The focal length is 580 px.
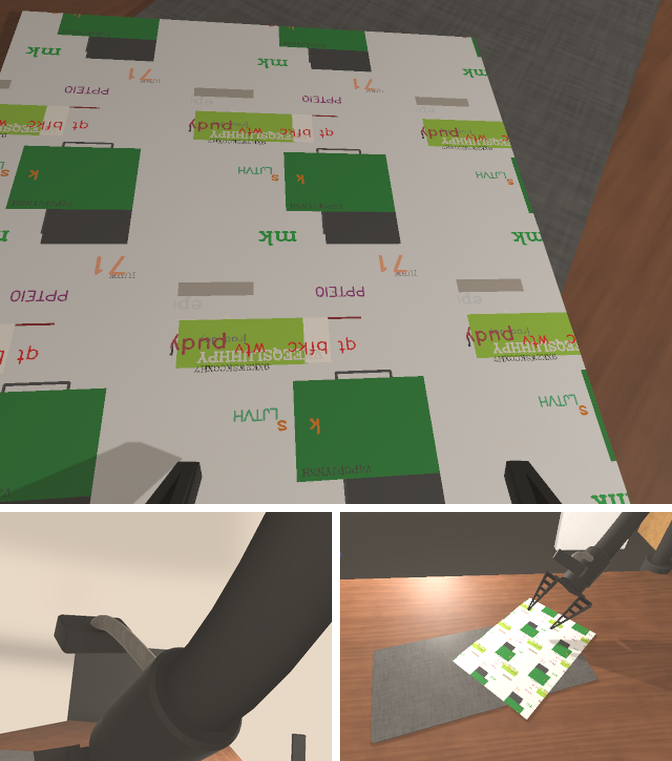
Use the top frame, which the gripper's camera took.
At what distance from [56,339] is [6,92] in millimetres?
114

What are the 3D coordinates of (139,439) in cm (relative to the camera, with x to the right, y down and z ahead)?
(-5.5, 5.2, 16.5)

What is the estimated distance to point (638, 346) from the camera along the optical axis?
20.3 centimetres

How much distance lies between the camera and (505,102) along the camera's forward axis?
0.266 meters

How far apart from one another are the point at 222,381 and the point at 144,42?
163 mm

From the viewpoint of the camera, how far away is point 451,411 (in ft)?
0.589

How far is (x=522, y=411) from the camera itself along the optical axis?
0.182m

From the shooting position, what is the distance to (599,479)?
172 mm

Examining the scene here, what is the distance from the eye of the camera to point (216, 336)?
0.607ft

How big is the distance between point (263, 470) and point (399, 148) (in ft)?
0.451

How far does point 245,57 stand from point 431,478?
19.2 centimetres

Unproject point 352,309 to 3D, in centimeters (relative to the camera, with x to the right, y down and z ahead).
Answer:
(0.6, 1.9, 19.6)

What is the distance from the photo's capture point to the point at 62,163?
217 mm

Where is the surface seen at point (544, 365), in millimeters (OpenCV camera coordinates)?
(69, 37, 192)

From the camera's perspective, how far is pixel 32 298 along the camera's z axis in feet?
0.608

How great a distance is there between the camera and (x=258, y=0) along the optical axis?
287mm
